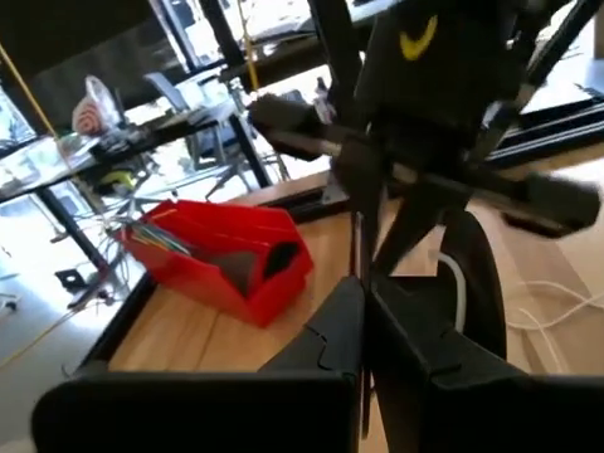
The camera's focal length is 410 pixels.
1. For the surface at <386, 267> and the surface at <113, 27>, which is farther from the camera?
The surface at <113, 27> is the more distant one.
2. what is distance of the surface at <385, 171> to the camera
0.22 m.
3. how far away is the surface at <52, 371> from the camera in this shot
Its depth is about 2.31 m.
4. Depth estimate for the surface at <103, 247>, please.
3.44 m from the camera.
